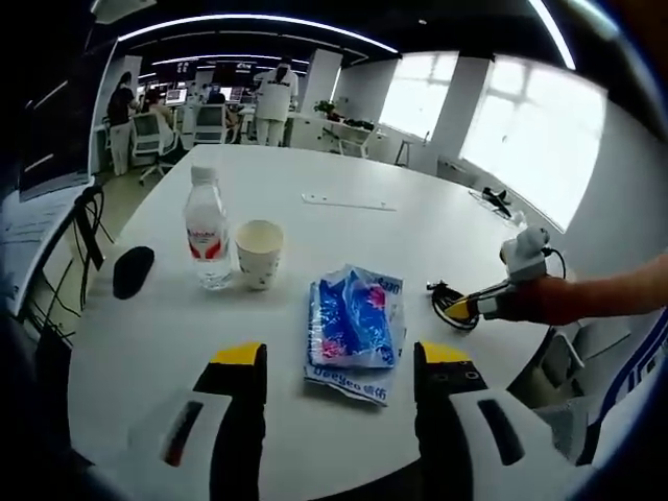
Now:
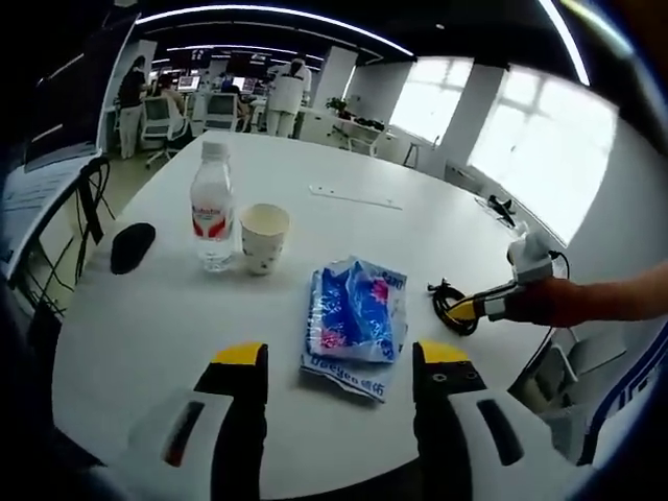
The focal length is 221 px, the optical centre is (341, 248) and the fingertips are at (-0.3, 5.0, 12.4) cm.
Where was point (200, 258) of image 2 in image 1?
[200, 278]
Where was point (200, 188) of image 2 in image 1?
[193, 211]
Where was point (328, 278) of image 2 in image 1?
[325, 289]
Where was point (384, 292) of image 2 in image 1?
[381, 298]
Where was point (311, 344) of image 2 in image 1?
[313, 356]
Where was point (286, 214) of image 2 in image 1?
[279, 229]
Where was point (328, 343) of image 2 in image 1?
[329, 353]
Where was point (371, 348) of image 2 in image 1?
[371, 355]
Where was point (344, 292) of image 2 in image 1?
[342, 302]
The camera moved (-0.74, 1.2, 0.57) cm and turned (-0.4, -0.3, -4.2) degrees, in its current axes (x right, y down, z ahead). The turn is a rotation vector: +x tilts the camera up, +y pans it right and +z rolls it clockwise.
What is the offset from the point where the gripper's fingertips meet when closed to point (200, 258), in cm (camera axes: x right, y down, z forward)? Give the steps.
Same point in image 1: (200, 278)
Lens distortion: too large to triangulate
Depth: about 25.8 cm
Right of the camera: about -19.3 cm
Down from the camera: about 1.3 cm
From the fingertips = (right, down, depth) - fingertips = (-19.3, 1.3, 25.8) - (-0.3, 5.0, 12.4) = (-19.0, -3.7, 13.4) cm
Between the fingers? no
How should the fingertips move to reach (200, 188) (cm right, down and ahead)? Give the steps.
Same point in image 1: (193, 211)
Lens distortion: too large to triangulate
Depth: about 19.4 cm
Right of the camera: about -15.0 cm
Down from the camera: about -6.4 cm
From the fingertips = (right, down, depth) - fingertips = (-15.0, -6.4, 19.4) - (-0.3, 5.0, 12.4) = (-14.7, -11.4, 7.0) cm
Between the fingers? no
